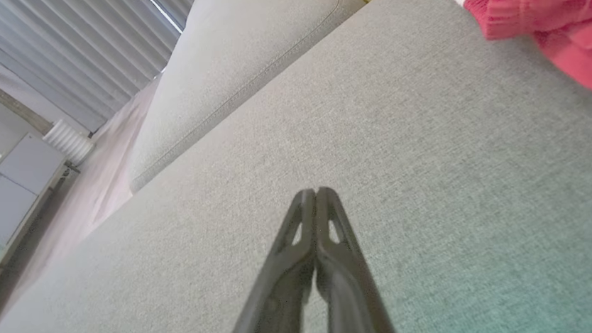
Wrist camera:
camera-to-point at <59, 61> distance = 3.49 metres.
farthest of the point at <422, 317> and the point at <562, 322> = The point at <422, 317>.
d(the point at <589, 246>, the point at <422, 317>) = 0.06 metres.
